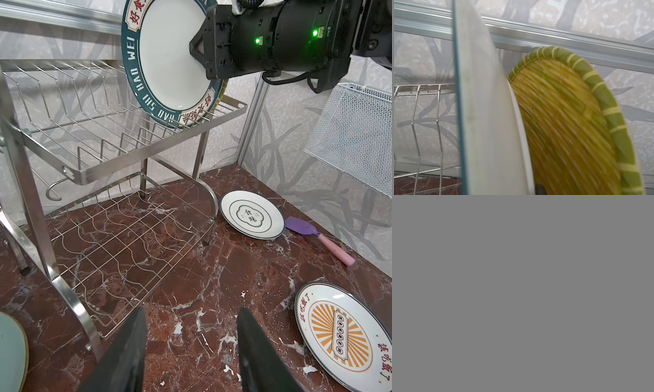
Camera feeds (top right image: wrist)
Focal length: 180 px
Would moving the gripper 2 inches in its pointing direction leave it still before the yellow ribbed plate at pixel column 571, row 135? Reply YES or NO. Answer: NO
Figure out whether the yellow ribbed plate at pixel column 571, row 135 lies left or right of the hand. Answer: Pretty sure it's right.
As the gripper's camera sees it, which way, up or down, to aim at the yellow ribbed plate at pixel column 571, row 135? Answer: It has to go up to point at the yellow ribbed plate at pixel column 571, row 135.
